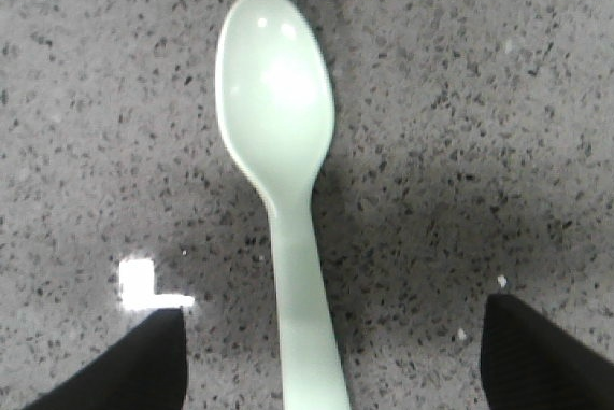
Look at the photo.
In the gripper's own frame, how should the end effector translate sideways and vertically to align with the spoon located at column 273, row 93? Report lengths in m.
left: 0.016, then up: 0.046
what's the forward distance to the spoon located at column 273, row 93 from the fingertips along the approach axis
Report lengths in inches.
1.8
